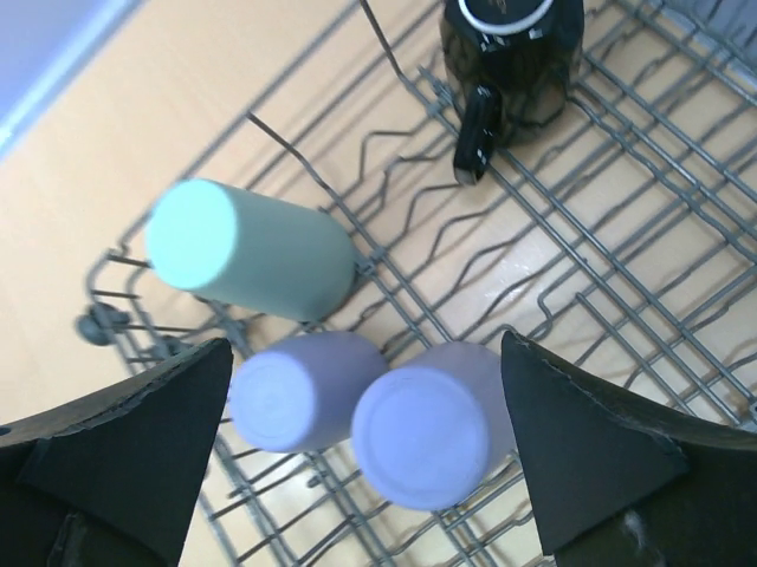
- Tell me if the lavender cup near (432, 428) is further right than the fingers.
(A) No (B) Yes
- (B) Yes
- Quick sanity check: is the dark mug near (511, 50) closer than 10 cm to the end effector tips?
(A) No (B) Yes
- (A) No
